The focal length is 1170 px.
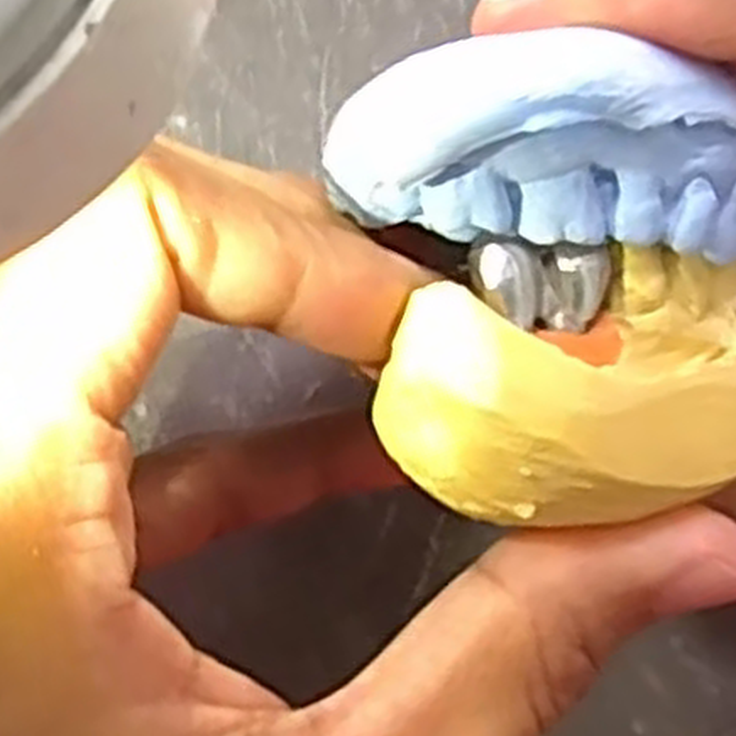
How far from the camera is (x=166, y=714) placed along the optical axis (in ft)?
0.405

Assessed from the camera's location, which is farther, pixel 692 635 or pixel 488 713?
pixel 692 635

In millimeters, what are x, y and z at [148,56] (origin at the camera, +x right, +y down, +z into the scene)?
(-18, -25, 91)

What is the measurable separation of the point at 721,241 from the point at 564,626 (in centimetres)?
4.8

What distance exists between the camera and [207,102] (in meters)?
0.218

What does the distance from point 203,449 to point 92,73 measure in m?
0.096

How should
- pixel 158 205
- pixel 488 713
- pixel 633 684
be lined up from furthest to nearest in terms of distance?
pixel 633 684 → pixel 488 713 → pixel 158 205

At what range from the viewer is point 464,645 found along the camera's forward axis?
137mm

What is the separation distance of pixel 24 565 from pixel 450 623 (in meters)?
0.051

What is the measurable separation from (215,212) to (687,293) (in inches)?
2.33

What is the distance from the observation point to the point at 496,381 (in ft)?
0.409

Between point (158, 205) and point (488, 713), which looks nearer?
point (158, 205)

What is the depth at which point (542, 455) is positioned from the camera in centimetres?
12.7

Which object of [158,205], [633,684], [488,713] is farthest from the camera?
[633,684]

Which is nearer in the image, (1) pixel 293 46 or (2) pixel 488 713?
(2) pixel 488 713

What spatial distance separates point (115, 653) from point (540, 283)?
0.200 ft

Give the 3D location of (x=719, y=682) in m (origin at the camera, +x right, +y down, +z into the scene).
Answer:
(0.056, 0.049, 0.204)

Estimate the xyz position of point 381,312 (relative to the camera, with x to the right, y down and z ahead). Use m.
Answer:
(0.001, -0.007, 0.134)

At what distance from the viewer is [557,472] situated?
5.01 inches

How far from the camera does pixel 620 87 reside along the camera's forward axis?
12.6 cm

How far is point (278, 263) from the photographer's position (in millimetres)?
125

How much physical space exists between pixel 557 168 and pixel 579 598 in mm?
47

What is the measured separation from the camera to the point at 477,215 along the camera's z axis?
132mm
